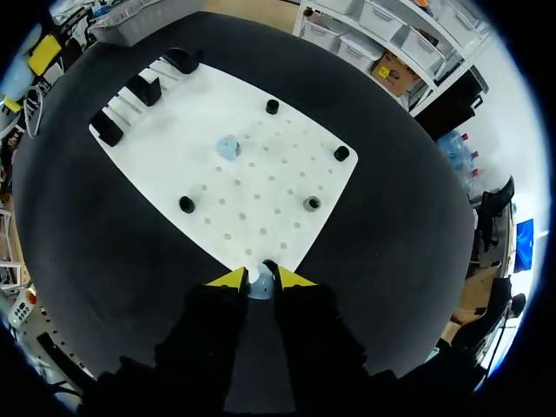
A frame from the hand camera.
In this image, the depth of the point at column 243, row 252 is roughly 14.0 cm.
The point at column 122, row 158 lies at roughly 14.0 cm from the camera.
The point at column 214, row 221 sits 14.1 cm from the camera.
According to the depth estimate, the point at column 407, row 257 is 16.3 cm from the camera.
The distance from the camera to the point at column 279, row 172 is 15.6 cm.
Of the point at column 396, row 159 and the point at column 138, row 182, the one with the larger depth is the point at column 396, row 159.
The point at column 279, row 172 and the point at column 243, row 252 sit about 7.3 cm from each other.
